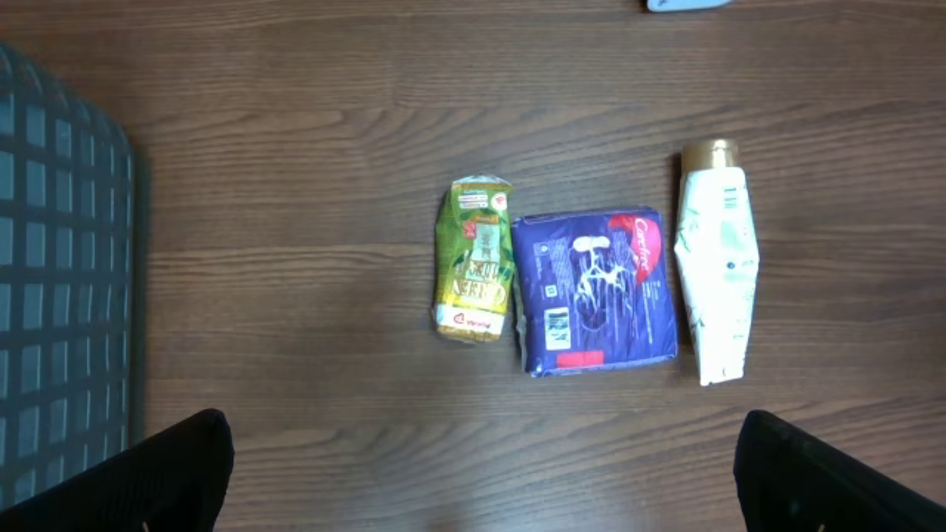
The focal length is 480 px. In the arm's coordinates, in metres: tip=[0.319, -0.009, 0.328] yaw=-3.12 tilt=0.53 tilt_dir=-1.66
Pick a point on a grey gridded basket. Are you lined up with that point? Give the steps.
Grey gridded basket: at (70, 179)
Going straight down, the gripper lands at: (450, 333)
Offset right in the picture ≈ -0.249 m
Offset up in the picture ≈ 0.103 m
Picture right, in the arm's axes = (cos(yaw), sin(yaw)) = (cos(-3.12), sin(-3.12)) = (-1.000, -0.022)
Picture up, in the arm's axes = (-sin(yaw), cos(yaw)) = (0.022, -1.000)
Move = offset right × picture right + offset up × picture up = -0.249 × (-1.000, -0.022) + 0.103 × (0.022, -1.000) = (0.251, -0.098) m
New position = tip + move = (0.319, -0.009) + (0.251, -0.098) = (0.570, -0.107) m
Distance to move = √(0.251² + (-0.098)²) = 0.269 m
Lined up (within 0.02 m)? 0.269 ≥ 0.02, so no
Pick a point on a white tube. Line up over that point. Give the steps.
White tube: at (717, 246)
Going straight down, the gripper lands at: (450, 333)
Offset right in the picture ≈ 0.229 m
Offset up in the picture ≈ 0.075 m
Picture right, in the arm's axes = (cos(yaw), sin(yaw)) = (cos(-3.12), sin(-3.12)) = (-1.000, -0.022)
Picture up, in the arm's axes = (-sin(yaw), cos(yaw)) = (0.022, -1.000)
Move = offset right × picture right + offset up × picture up = 0.229 × (-1.000, -0.022) + 0.075 × (0.022, -1.000) = (-0.227, -0.080) m
New position = tip + move = (0.319, -0.009) + (-0.227, -0.080) = (0.092, -0.089) m
Distance to move = √((-0.227)² + (-0.080)²) = 0.241 m
Already lined up (within 0.02 m)? 0.241 ≥ 0.02, so no
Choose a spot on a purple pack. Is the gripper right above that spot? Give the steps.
Purple pack: at (596, 325)
Going straight down, the gripper lands at: (450, 333)
Offset right in the picture ≈ 0.113 m
Offset up in the picture ≈ 0.008 m
Picture right, in the arm's axes = (cos(yaw), sin(yaw)) = (cos(-3.12), sin(-3.12)) = (-1.000, -0.022)
Picture up, in the arm's axes = (-sin(yaw), cos(yaw)) = (0.022, -1.000)
Move = offset right × picture right + offset up × picture up = 0.113 × (-1.000, -0.022) + 0.008 × (0.022, -1.000) = (-0.113, -0.010) m
New position = tip + move = (0.319, -0.009) + (-0.113, -0.010) = (0.206, -0.019) m
Distance to move = √((-0.113)² + (-0.010)²) = 0.113 m
Lined up (within 0.02 m)? 0.113 ≥ 0.02, so no
